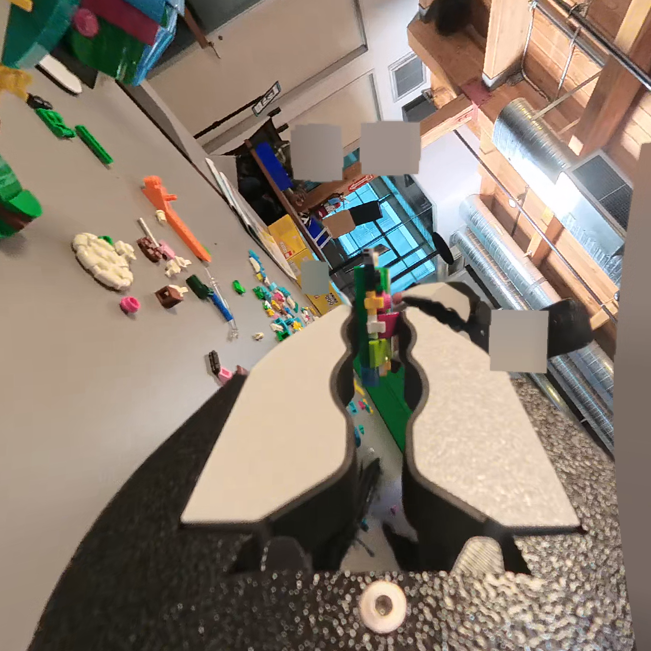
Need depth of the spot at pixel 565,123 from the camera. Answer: I'd say 3514 millimeters.
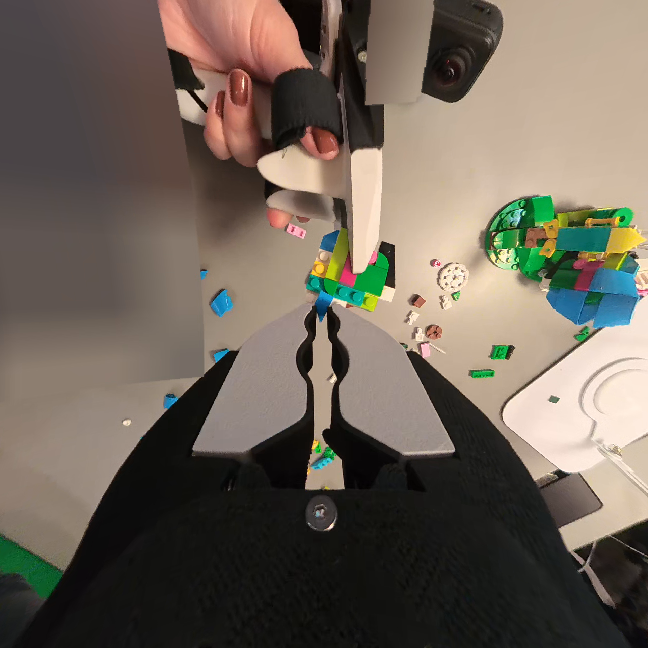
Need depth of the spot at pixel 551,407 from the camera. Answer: I'd say 322 millimeters.
